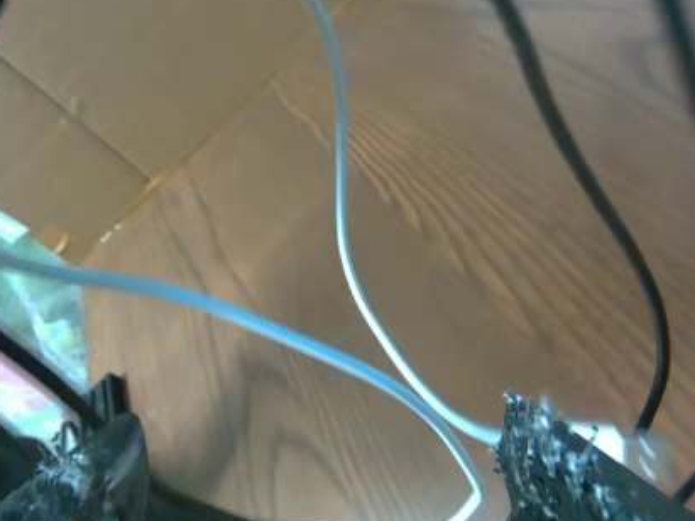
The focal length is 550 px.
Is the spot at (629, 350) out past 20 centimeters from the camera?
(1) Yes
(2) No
1
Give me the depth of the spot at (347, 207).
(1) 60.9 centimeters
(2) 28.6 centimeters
1
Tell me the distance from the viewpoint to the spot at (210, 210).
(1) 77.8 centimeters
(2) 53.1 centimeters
1
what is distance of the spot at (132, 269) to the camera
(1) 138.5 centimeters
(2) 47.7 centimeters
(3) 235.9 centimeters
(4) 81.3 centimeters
4
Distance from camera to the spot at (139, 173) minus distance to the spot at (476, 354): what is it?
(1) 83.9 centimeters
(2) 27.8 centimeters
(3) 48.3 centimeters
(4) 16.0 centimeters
3
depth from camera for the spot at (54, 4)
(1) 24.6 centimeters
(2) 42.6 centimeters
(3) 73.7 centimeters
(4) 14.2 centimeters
3
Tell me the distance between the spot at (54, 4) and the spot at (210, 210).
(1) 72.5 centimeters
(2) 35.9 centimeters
2
